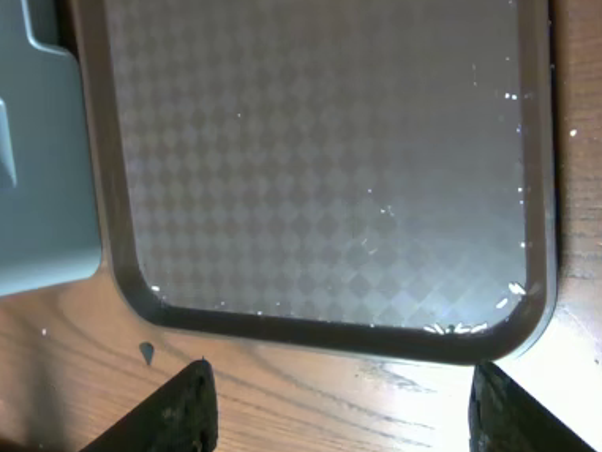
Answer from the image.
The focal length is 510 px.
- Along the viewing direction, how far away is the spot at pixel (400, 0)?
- Somewhere near 250 millimeters.
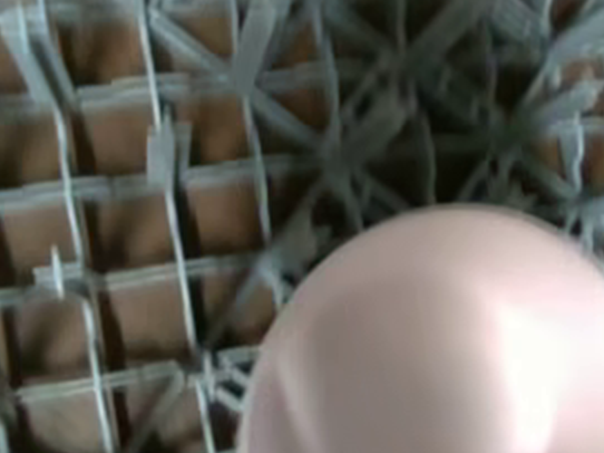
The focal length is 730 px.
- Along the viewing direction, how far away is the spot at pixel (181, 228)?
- Somewhere near 308 millimeters.
